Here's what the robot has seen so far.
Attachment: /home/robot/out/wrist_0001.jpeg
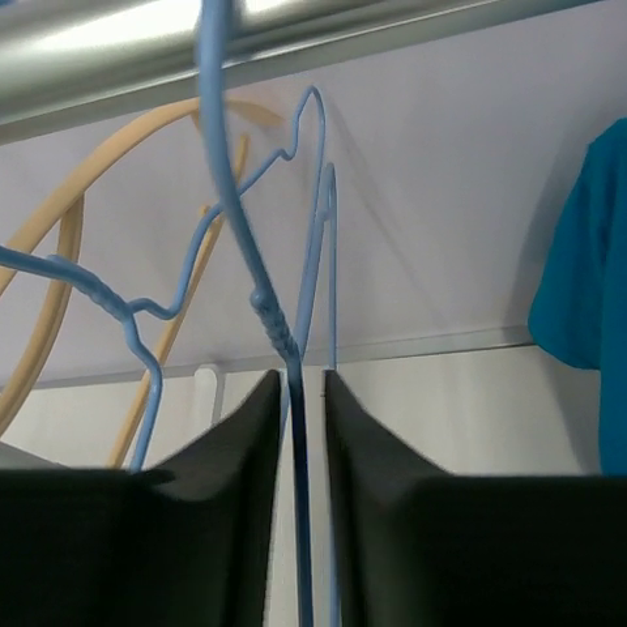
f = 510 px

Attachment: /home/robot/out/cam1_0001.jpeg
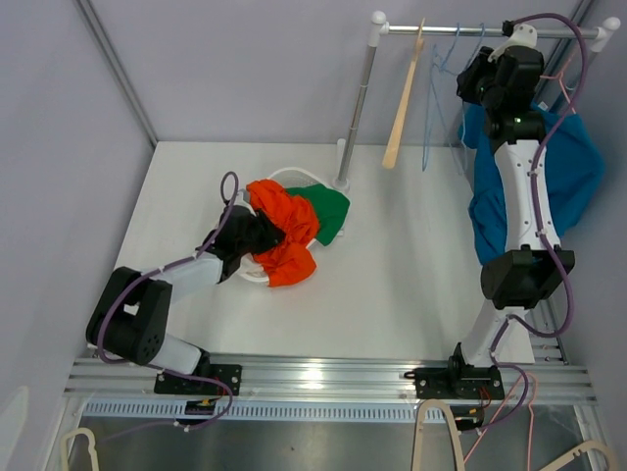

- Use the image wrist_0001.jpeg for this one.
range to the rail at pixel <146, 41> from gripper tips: 9.6 cm.
